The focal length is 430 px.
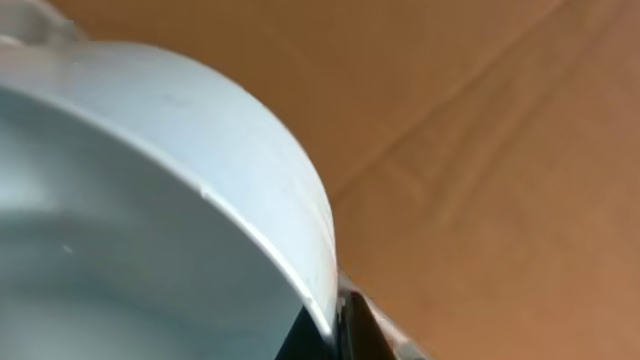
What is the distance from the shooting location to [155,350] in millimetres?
141

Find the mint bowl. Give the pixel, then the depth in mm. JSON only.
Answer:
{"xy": [103, 202], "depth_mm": 134}

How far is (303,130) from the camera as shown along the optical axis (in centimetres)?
43.3

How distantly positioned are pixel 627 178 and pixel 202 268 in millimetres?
368

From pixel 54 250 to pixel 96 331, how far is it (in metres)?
0.03

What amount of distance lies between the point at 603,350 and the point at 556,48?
0.33 metres

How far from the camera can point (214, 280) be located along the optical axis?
13.7 cm

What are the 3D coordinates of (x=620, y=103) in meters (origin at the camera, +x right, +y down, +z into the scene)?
(0.234, -0.060, 0.330)

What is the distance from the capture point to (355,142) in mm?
422

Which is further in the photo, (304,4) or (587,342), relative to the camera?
(587,342)

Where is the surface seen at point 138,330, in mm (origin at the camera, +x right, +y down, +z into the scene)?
(-60, 49, 143)

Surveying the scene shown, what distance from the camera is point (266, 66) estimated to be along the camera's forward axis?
1.350ft

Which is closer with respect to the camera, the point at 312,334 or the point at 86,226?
the point at 312,334

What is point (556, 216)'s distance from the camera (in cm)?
39.3

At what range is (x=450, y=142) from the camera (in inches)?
15.40

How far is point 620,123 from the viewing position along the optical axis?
1.105 ft

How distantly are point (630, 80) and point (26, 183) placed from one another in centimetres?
38.2

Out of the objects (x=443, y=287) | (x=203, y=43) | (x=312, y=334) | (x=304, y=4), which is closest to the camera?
(x=312, y=334)
